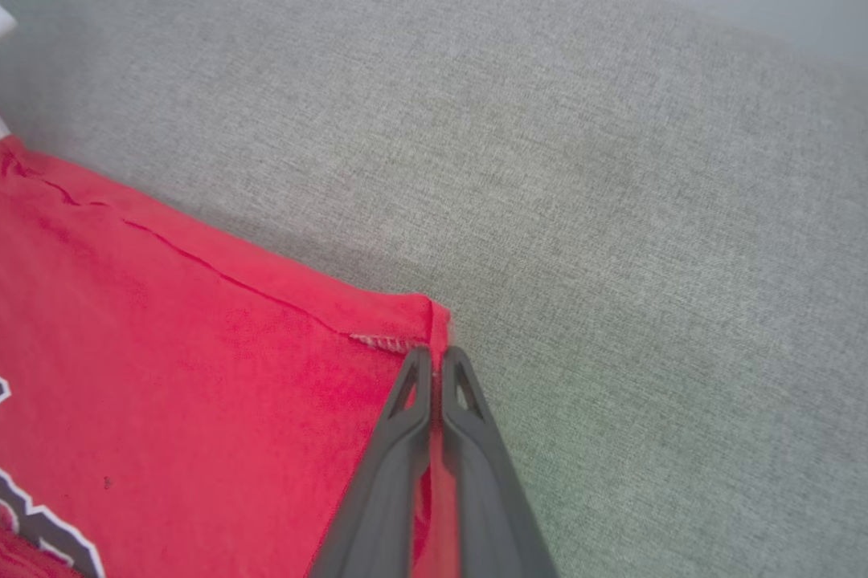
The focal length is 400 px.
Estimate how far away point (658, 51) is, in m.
0.176
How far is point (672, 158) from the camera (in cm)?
16.0
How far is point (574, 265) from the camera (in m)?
0.150
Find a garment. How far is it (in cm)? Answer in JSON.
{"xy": [158, 370], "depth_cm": 14.7}
